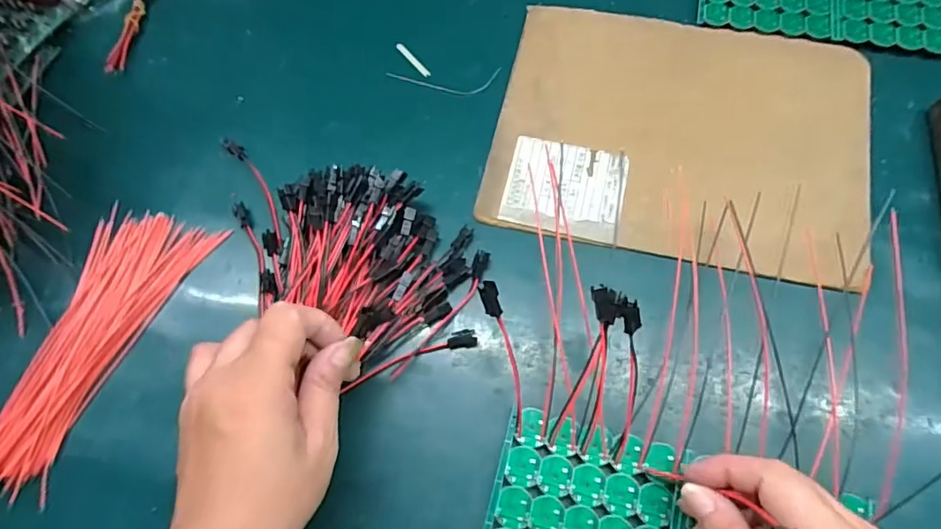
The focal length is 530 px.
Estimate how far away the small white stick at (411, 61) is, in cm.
42.1
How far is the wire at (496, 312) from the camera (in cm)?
28.5
